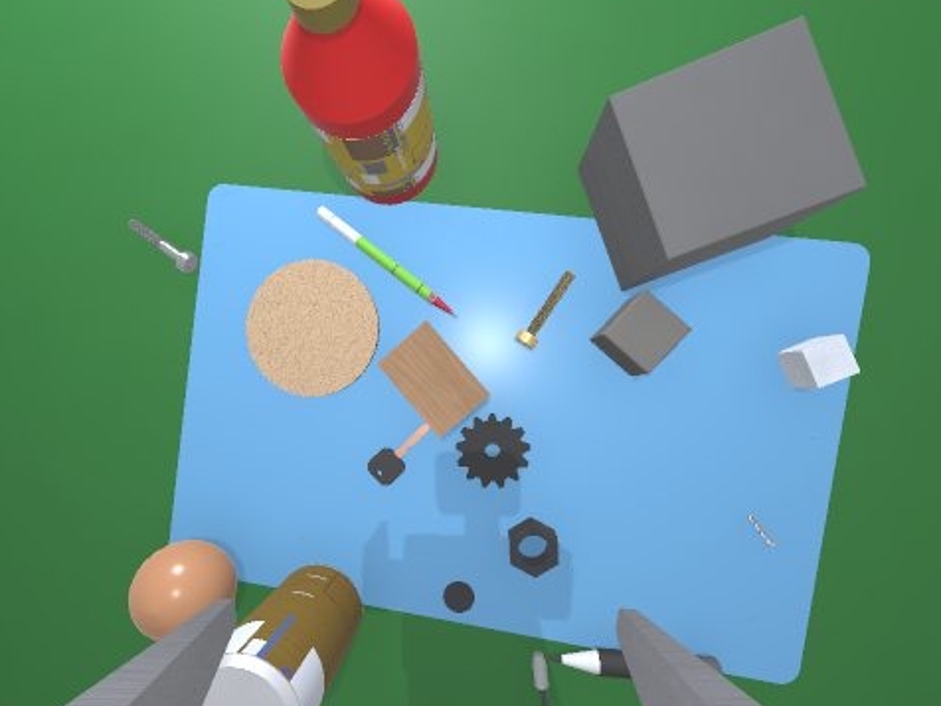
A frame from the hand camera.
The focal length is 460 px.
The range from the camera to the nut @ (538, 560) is 31.9 centimetres.
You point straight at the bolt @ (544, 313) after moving 7.6 centimetres right and 3.9 centimetres up.
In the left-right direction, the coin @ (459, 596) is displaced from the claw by 2.0 centimetres right.
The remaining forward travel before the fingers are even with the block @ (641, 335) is 20.8 centimetres.
